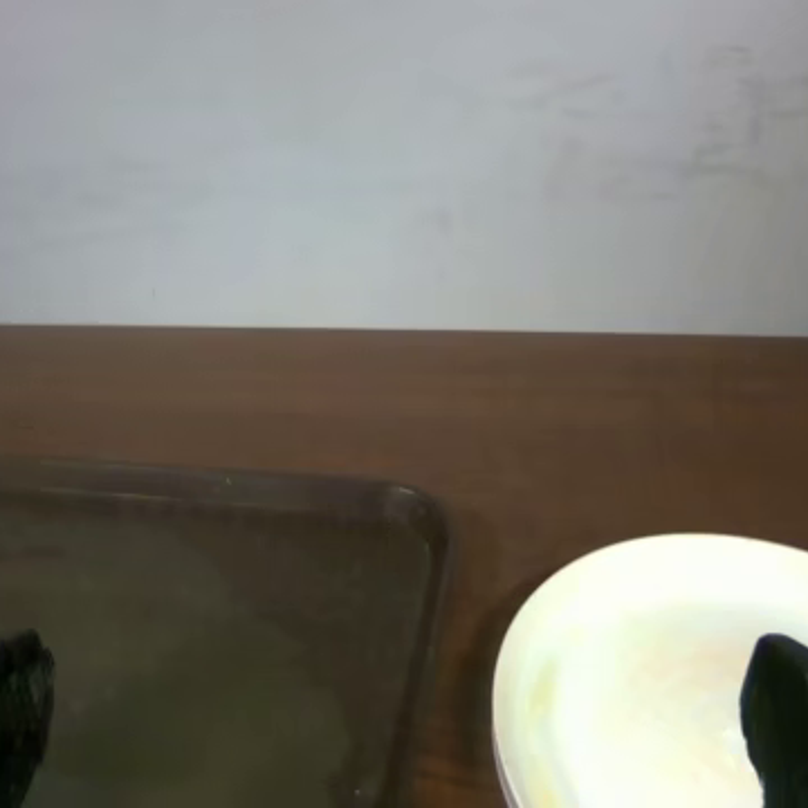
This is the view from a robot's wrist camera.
Q1. How far is the plate at <636, 629> displaced sideways from the gripper fingers? Answer in metres. Answer in JSON. Use signs: + is right.
A1. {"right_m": 0.102}

Q2. would 0.1 meters of forward travel leave the gripper short of the plate at <636, 629>
Answer in JSON.
A2. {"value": true}

